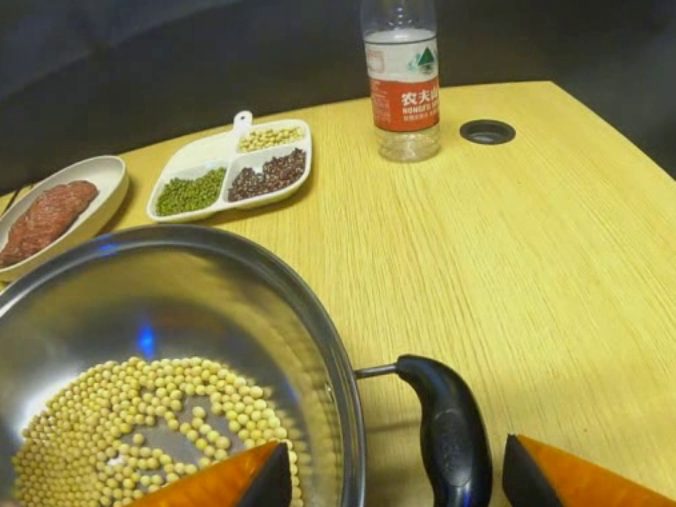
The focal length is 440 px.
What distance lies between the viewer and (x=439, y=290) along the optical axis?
250mm

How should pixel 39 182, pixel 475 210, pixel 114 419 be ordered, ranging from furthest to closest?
pixel 39 182
pixel 475 210
pixel 114 419

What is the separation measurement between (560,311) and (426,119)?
0.217 m

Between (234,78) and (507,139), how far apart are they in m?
0.329

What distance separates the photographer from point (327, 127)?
18.10 inches

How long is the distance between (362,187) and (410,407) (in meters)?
0.218

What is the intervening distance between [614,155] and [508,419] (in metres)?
0.306

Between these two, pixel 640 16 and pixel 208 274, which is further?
pixel 640 16

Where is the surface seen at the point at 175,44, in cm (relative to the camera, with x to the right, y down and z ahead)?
(-20.2, -28.3, 43.2)

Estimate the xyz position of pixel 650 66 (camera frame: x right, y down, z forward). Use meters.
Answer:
(0.410, -0.301, 0.414)

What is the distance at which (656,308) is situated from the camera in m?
0.201

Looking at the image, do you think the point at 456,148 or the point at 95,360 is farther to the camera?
the point at 456,148

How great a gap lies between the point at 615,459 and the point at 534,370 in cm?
6.9

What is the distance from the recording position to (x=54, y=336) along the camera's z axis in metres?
0.236

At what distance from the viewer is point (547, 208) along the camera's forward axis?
11.42 inches

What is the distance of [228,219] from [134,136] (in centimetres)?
28.9

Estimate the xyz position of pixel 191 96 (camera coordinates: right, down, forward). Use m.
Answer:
(-0.189, -0.223, 0.486)

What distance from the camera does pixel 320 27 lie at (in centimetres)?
43.4

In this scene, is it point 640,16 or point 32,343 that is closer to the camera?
point 32,343

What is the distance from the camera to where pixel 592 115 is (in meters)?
0.398

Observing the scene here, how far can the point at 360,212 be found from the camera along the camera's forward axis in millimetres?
325

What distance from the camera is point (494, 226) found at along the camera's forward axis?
0.937 ft

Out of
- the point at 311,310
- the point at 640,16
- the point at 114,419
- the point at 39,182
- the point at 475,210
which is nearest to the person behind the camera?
the point at 311,310
